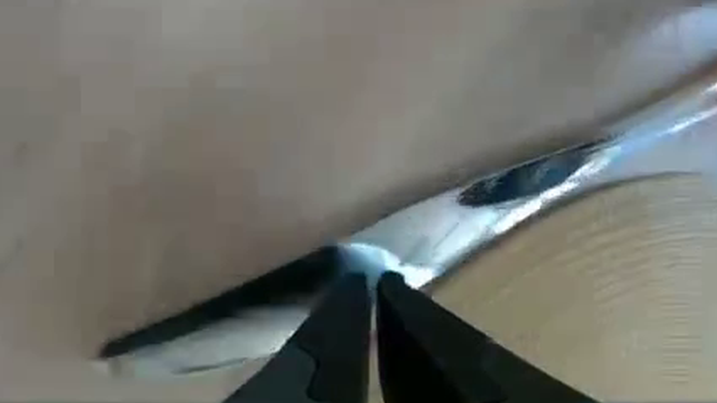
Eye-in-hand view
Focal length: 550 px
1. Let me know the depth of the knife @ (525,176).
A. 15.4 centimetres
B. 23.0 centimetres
A.
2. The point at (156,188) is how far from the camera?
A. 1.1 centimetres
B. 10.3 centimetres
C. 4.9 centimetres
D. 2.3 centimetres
B.
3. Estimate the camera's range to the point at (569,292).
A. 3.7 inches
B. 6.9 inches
B.
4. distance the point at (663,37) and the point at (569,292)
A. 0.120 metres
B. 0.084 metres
B.
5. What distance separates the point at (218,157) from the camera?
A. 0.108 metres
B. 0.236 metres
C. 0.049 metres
A.
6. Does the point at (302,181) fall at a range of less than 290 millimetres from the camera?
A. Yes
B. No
A.
